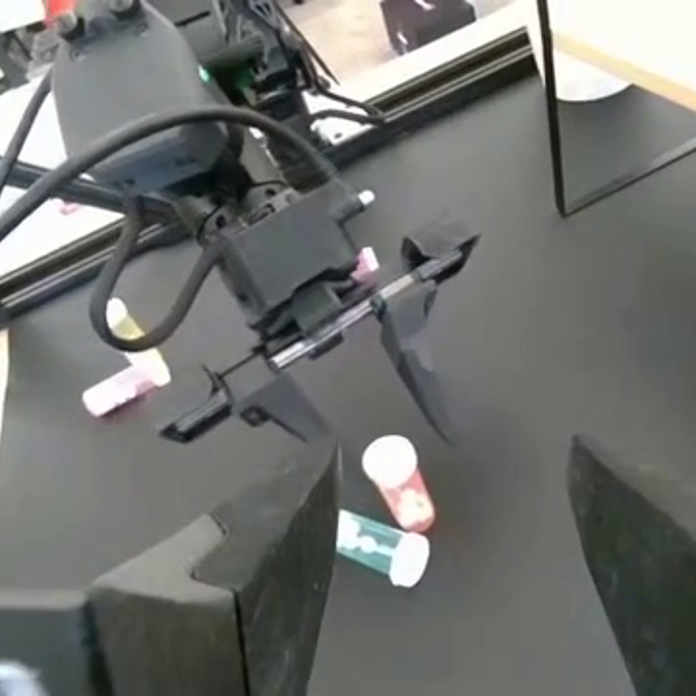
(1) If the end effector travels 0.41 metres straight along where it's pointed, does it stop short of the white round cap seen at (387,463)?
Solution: No.
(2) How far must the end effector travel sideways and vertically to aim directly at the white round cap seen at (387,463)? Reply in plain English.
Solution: The in-plane displacement between the gripper axis and the white round cap seen at (387,463) amounts to 0.014 metres left and 0.106 metres down.
